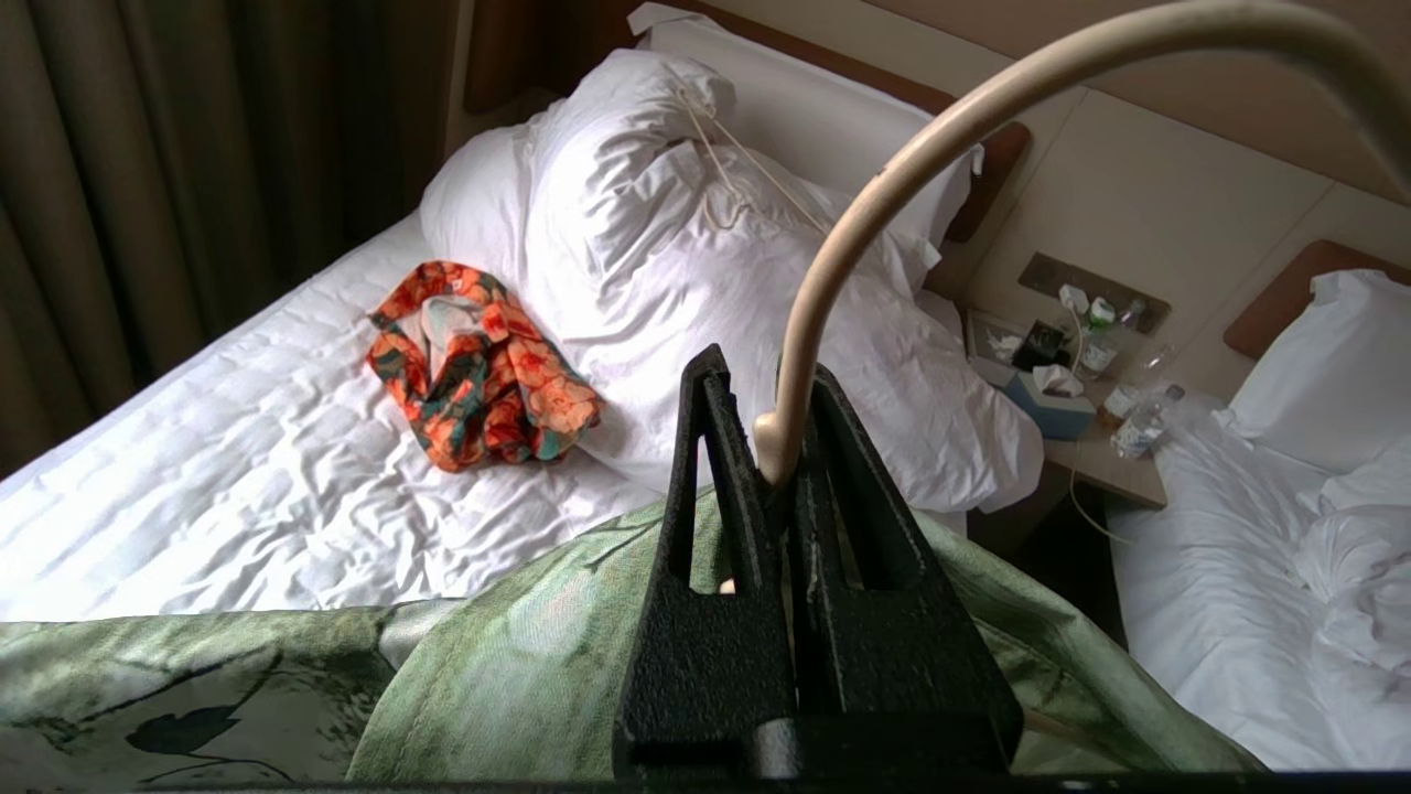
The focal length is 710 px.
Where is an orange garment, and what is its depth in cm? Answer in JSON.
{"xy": [478, 368], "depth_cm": 99.1}
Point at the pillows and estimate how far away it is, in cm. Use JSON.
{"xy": [687, 228], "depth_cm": 104.4}
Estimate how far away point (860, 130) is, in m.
1.41
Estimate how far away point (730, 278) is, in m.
1.01
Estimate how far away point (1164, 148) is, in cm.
149.7
